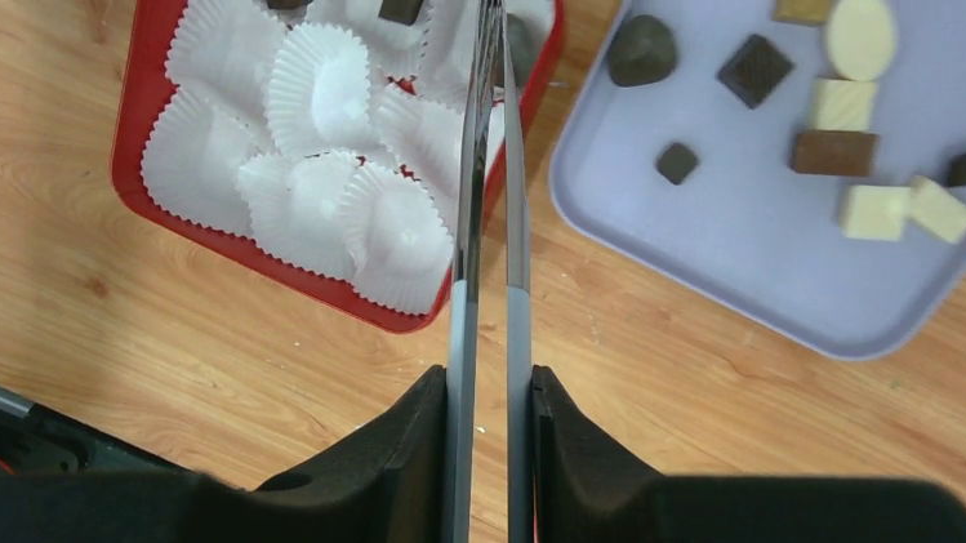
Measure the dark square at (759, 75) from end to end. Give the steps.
Physical span: about 2.5 cm
Opposite edges: (736, 53), (774, 88)
Apparent span = sqrt((774 - 736)^2 + (88 - 53)^2) = 52 px
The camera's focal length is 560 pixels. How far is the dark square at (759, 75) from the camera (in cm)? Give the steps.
Distance = focal length * physical span / apparent span = 560 * 2.5 / 52 = 26.9 cm
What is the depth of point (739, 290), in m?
0.32
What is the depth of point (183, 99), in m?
0.30
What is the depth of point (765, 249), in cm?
30.7
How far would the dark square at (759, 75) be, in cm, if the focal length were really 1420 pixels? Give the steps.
Distance = focal length * physical span / apparent span = 1420 * 2.5 / 52 = 68.3 cm
